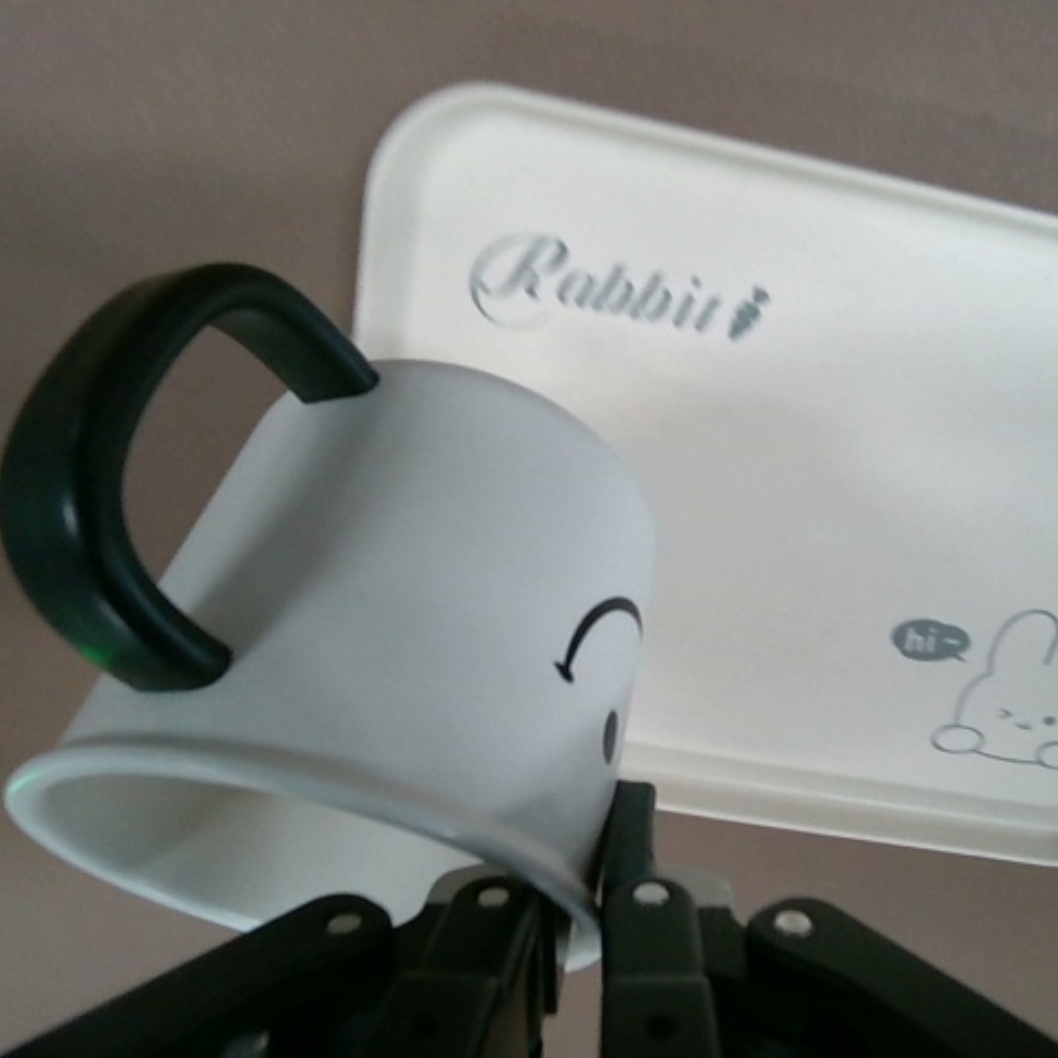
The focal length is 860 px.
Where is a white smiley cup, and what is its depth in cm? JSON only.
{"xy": [371, 699], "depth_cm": 12.2}
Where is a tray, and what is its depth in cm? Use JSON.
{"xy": [988, 468], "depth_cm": 27.5}
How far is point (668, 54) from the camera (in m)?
0.232
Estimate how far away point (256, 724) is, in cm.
11.6
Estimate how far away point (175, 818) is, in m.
0.165
